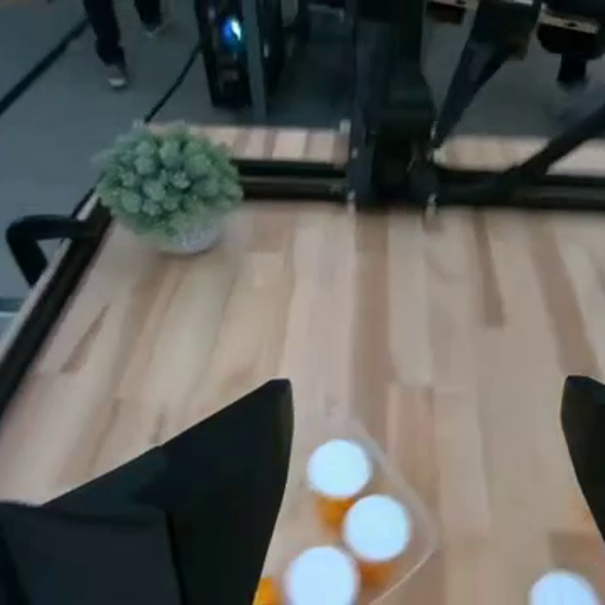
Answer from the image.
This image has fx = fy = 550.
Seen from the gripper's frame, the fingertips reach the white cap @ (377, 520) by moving 1 in left, 8 in down and 8 in forward.
